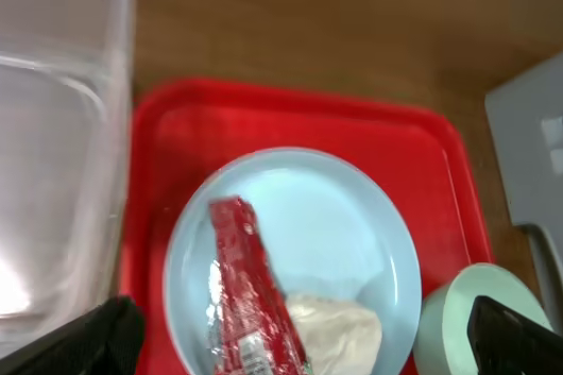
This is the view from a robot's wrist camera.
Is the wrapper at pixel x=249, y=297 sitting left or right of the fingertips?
left
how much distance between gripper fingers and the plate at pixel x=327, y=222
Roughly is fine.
7 in
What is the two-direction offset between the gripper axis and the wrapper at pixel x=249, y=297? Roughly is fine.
1 in to the left, then 3 in down
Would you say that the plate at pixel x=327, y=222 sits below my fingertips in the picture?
no
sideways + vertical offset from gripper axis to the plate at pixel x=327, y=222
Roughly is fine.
1 in to the right, then 3 in down
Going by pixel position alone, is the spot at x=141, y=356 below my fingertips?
yes
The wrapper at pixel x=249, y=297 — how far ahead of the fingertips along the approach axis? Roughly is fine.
3 in
